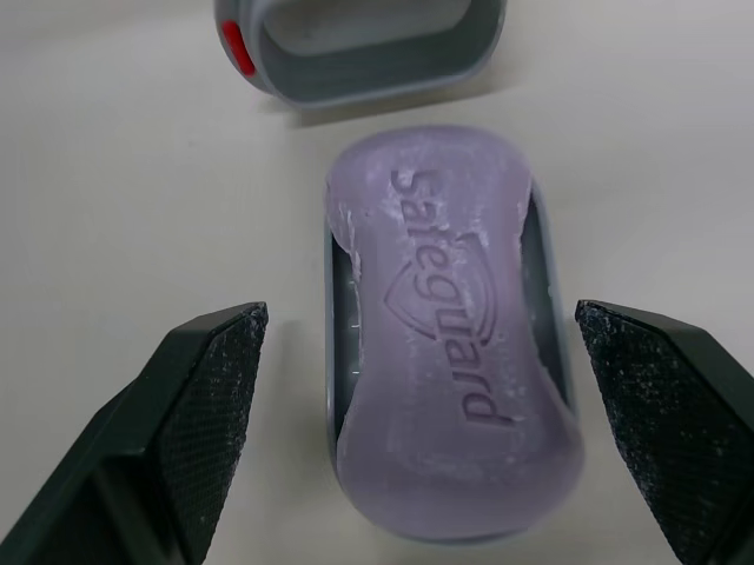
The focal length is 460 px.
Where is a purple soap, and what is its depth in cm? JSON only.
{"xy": [462, 447], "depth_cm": 7.6}
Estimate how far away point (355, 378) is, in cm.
10.1
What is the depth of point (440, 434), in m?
0.08
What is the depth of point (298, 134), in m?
0.14
